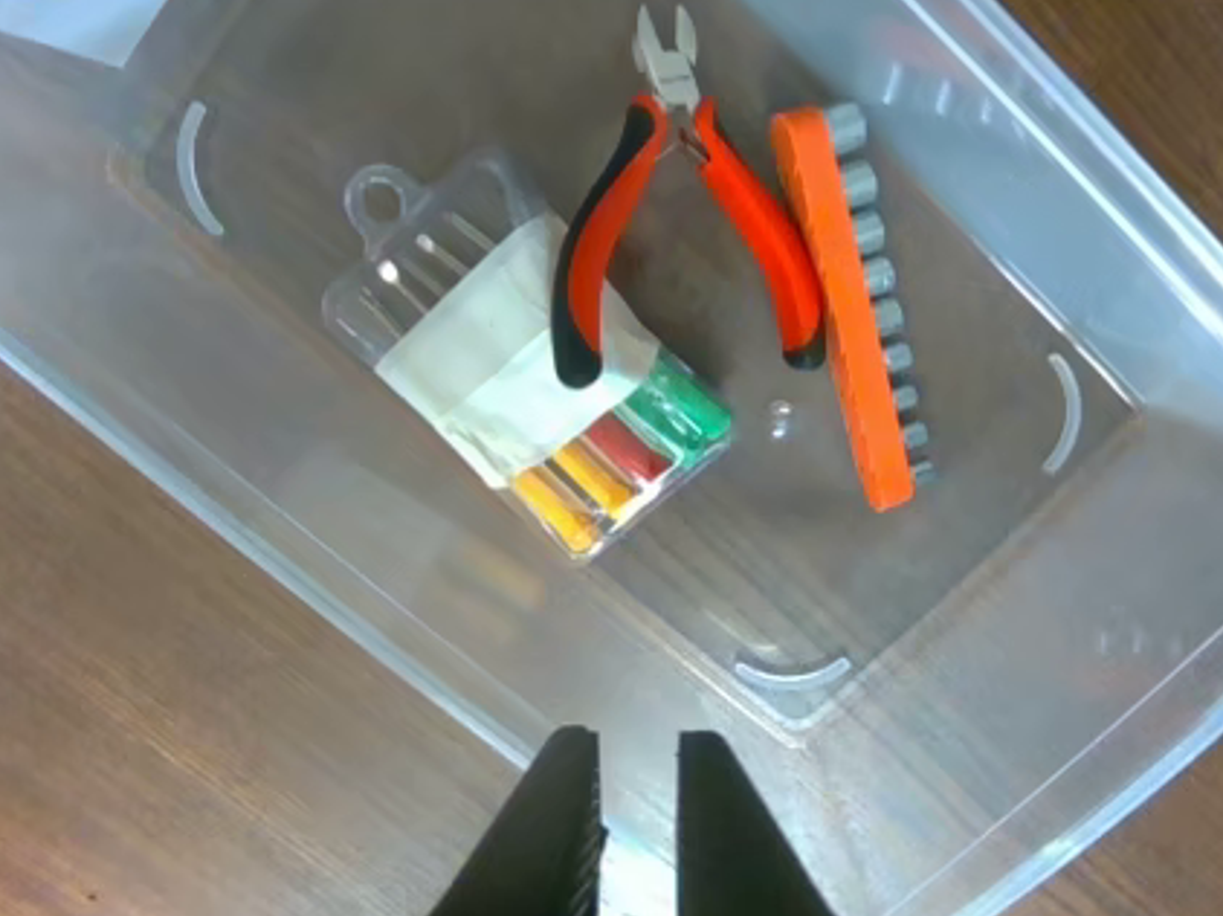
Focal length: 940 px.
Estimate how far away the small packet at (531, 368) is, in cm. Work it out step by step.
Actual span ≈ 13.5 cm
Edges: (355, 174), (654, 505)
Span in pixels = √((654 - 355)² + (505 - 174)²) = 446 px
Depth = focal length · actual span / span in pixels = 940 · 13.5 / 446 = 28.5 cm
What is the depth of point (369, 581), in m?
0.32
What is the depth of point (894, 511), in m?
0.31
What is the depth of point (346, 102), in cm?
27.9
